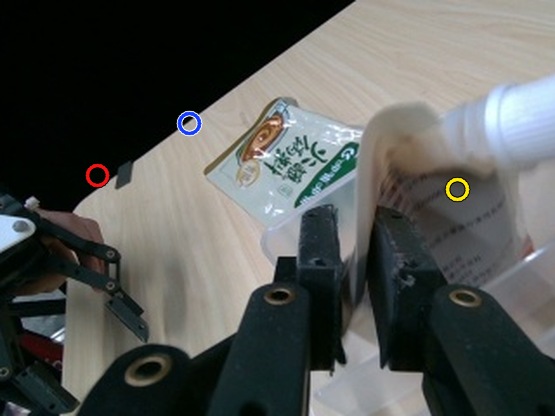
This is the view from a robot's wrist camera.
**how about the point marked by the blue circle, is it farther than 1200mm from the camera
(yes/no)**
no

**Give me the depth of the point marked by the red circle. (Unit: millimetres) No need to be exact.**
~765mm

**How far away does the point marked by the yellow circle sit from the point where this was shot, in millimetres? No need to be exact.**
~108mm

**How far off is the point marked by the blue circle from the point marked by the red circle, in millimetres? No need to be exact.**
~362mm

